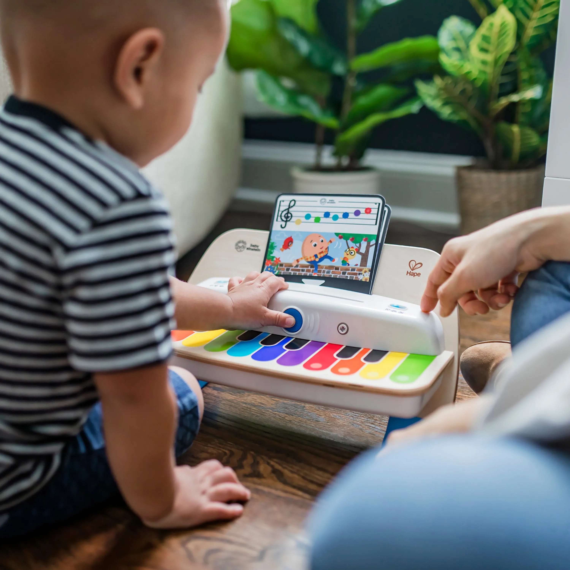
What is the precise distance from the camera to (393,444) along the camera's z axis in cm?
36

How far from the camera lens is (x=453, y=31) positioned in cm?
128

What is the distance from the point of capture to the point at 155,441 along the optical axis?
41cm

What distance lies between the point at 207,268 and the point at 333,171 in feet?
2.78

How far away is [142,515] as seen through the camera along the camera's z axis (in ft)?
1.48

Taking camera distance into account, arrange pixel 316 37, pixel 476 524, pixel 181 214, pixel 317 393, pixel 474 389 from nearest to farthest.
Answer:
1. pixel 476 524
2. pixel 317 393
3. pixel 474 389
4. pixel 181 214
5. pixel 316 37

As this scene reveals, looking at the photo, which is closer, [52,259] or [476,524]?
[476,524]

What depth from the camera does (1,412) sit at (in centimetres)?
41

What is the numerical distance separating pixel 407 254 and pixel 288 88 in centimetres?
89

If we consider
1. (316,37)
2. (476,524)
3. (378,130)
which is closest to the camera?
(476,524)

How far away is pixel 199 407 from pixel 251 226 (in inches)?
43.8

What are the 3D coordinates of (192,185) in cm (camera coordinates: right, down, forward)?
(-19, -20, 122)

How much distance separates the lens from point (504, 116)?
1532mm

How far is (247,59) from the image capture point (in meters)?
1.42

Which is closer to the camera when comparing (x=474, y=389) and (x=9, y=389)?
(x=9, y=389)

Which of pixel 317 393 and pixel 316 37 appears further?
pixel 316 37

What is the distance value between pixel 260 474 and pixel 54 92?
370 millimetres

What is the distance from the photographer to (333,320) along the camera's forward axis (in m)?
0.63

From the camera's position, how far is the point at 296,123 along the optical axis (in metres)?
1.92

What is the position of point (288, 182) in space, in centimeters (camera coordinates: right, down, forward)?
(1, -33, 195)

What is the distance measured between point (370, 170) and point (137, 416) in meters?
1.28

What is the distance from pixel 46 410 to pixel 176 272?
845mm

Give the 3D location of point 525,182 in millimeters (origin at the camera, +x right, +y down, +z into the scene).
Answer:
(549, -234, 1374)
